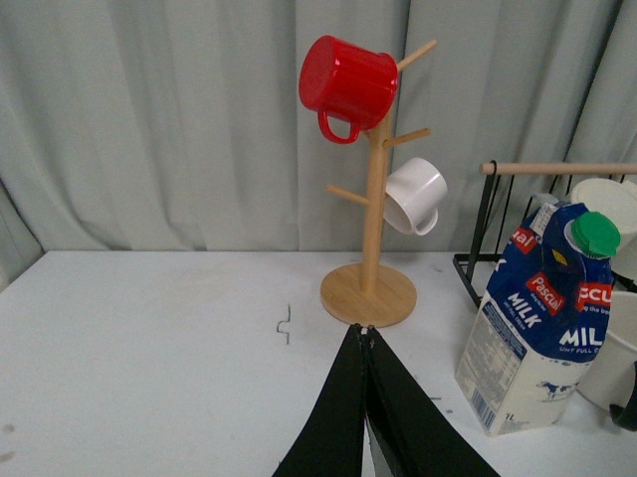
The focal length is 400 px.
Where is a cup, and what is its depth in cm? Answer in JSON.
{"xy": [416, 188], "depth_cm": 45.5}
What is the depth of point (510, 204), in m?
0.544
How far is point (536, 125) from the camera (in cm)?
49.8
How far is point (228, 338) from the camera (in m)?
0.465
